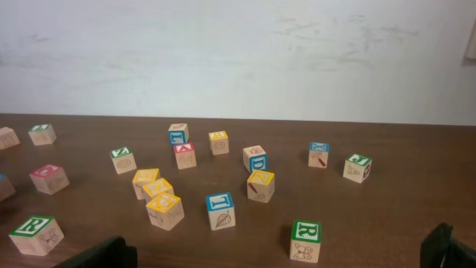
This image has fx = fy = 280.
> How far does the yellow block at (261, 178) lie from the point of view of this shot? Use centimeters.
The camera is 37.9cm from the yellow block at (261, 178).
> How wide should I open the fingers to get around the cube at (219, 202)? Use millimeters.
I'd estimate 30mm.
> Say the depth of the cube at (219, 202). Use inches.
Around 13.1in.
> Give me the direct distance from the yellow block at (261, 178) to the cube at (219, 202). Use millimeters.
Looks like 72mm.
